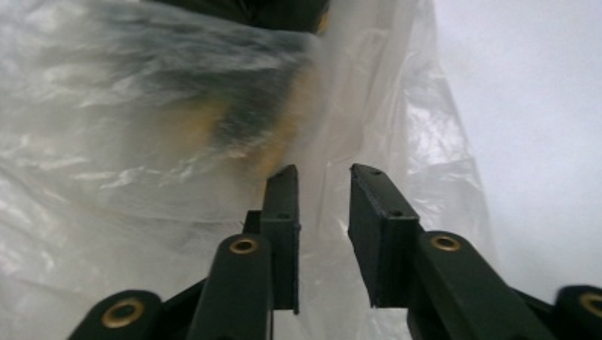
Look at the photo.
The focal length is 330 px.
I want to know how far the surface at (531,150) is from the camera. Round it.
Around 18 centimeters.
I want to know how far the surface at (306,76) is from the camera. Round it.
Around 20 centimeters.
I want to know how far the surface at (543,281) is from the camera. Round it.
Around 15 centimeters.
I want to know how far the surface at (291,62) is from the camera. Round it.
Around 20 centimeters.
